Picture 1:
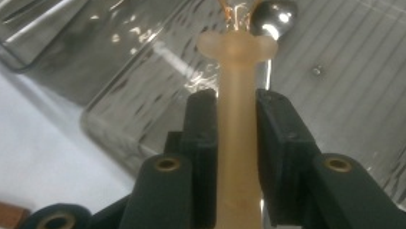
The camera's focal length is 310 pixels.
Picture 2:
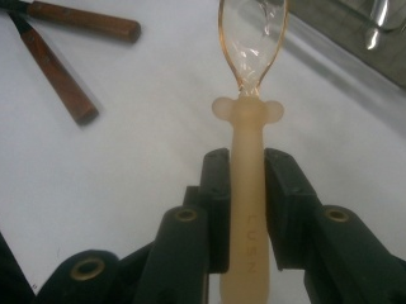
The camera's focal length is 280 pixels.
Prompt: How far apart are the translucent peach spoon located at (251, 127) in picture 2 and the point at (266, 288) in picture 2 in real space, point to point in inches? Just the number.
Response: 1.9

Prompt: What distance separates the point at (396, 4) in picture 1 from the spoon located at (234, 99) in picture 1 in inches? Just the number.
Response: 8.6

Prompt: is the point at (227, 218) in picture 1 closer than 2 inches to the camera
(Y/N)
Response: N.

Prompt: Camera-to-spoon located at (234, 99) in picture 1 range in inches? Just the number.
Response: 3.4

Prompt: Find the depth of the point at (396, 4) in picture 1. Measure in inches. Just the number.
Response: 9.2

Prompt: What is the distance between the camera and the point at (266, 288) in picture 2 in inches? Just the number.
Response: 3.0

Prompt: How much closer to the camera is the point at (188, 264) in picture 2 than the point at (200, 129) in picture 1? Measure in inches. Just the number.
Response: 1.1

